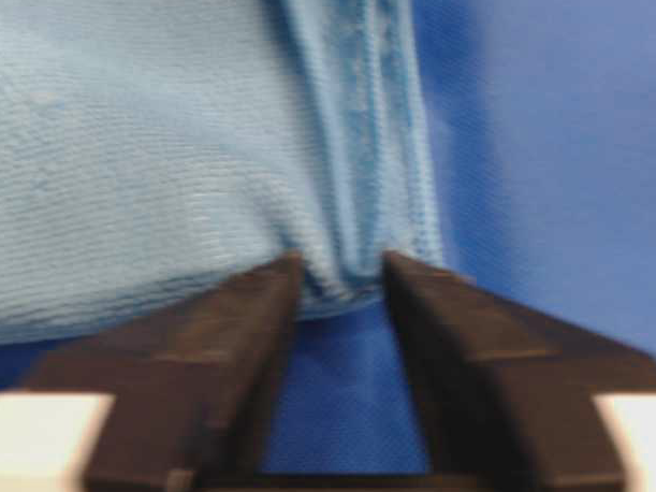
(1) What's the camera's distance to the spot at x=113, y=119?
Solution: 17.1 cm
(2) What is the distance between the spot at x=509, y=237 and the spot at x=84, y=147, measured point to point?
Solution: 11.1 cm
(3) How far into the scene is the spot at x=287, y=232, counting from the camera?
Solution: 17.0 cm
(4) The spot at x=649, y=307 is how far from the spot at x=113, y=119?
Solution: 14.5 cm
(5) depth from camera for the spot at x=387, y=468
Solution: 16.6 cm
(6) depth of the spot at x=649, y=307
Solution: 17.7 cm
